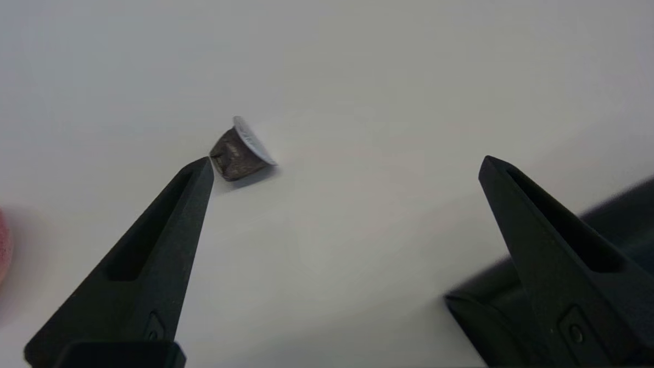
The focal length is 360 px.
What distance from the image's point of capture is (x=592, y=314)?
0.071m

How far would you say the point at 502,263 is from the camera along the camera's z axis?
197 mm

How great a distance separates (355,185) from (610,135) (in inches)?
6.72

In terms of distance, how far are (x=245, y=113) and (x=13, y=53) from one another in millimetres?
166

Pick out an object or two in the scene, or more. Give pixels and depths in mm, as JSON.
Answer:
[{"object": "white table", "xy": [352, 63], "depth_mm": 240}, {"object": "black leather snap pouch", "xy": [642, 211], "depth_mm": 187}]

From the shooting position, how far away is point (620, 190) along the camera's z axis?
21.6cm

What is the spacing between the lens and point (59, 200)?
204 millimetres

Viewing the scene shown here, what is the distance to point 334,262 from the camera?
7.78 inches

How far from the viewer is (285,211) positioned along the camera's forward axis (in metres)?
0.206

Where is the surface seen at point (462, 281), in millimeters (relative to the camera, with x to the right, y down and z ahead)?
(75, 54, 196)

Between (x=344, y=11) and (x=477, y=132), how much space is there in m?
0.127

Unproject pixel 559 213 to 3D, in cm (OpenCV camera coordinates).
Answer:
(5.9, 0.8, 9.0)

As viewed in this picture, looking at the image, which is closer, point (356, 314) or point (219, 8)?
point (356, 314)

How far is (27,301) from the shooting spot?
0.186 metres

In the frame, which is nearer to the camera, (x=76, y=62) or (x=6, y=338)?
(x=6, y=338)

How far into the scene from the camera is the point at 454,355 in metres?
0.184

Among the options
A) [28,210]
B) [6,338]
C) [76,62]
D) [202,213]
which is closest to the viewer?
[202,213]

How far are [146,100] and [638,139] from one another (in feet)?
1.046
